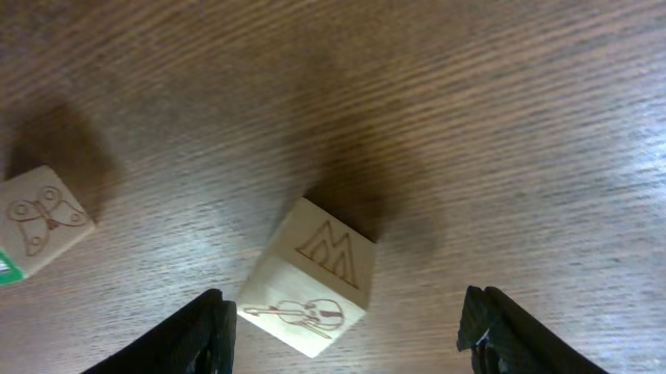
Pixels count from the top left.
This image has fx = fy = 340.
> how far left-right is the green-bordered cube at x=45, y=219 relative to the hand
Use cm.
left by 10.3
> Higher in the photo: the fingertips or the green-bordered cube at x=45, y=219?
the green-bordered cube at x=45, y=219
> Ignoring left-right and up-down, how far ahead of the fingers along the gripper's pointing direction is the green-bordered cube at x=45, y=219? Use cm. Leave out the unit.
3.2
